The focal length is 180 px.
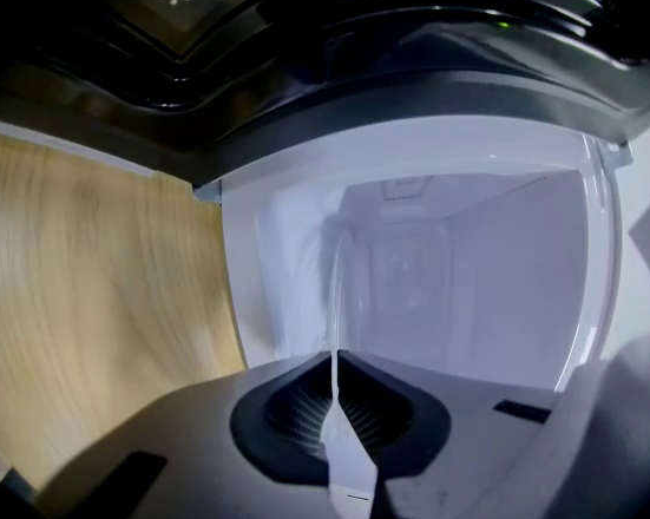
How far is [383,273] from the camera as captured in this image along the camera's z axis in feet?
1.06

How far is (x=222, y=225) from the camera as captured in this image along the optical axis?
11.4cm

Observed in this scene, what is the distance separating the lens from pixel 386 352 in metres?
0.32

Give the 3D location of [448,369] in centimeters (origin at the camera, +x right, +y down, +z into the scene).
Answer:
(22.4, 20.0, 25.0)

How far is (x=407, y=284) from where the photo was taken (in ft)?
1.01

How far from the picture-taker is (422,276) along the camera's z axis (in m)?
0.29

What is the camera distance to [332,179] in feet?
0.26

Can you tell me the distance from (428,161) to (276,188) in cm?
7.4

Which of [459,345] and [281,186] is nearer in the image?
[281,186]

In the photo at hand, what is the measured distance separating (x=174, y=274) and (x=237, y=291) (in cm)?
4.0

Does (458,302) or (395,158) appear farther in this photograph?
(458,302)

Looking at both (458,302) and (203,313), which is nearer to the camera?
(203,313)

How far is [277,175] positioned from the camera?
0.279ft

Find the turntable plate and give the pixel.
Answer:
(335, 372)

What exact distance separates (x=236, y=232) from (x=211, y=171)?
0.04 m

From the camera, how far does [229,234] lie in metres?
0.10

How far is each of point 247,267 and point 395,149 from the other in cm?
9.6

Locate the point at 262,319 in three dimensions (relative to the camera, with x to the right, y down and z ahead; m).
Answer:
(-0.037, 0.035, 0.100)
